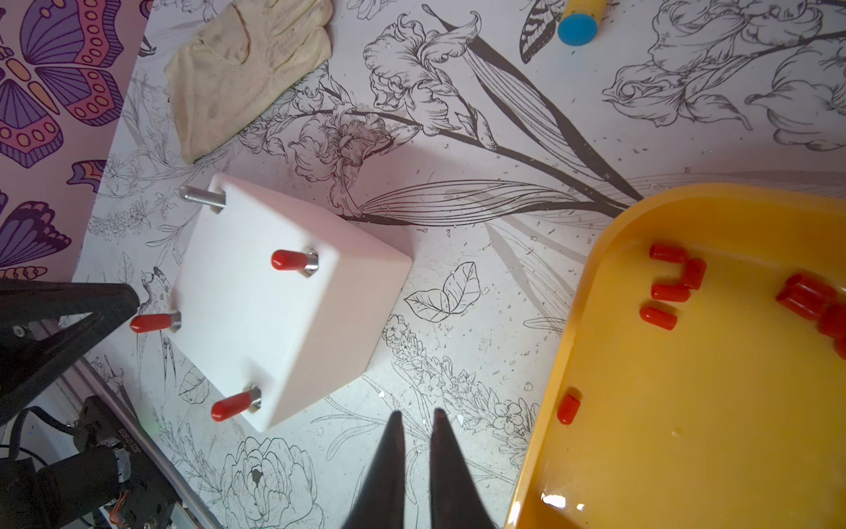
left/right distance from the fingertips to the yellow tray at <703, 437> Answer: Roughly 17.3 centimeters right.
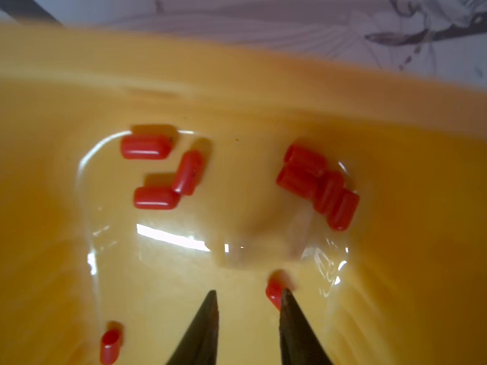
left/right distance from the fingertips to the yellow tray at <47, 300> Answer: Roughly 8.7 centimeters left.
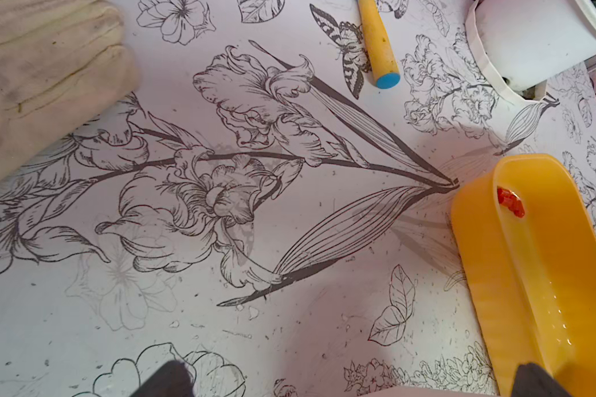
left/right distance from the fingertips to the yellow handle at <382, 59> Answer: Roughly 2.8 centimeters right.
